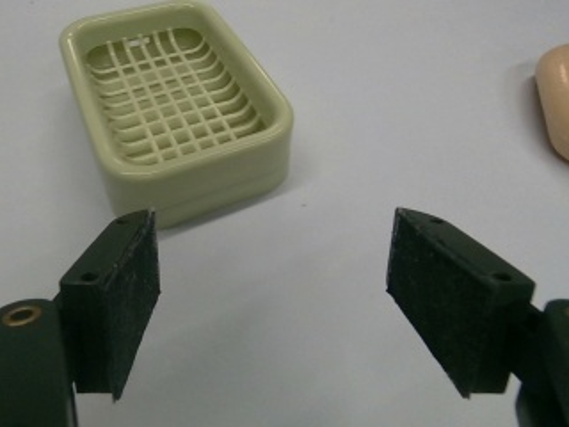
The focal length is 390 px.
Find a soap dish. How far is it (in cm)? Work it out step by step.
Pixel: (176, 107)
Endpoints: (89, 135), (266, 74)
Apparent size = √((266 - 89)² + (135 - 74)²) = 187 px
Physical size ≈ 8.3 cm
Depth = focal length × physical size / apparent size = 390 × 8.3 / 187 = 17.3 cm
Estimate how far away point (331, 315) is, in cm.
14.6
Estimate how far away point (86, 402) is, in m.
0.13
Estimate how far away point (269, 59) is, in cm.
23.7
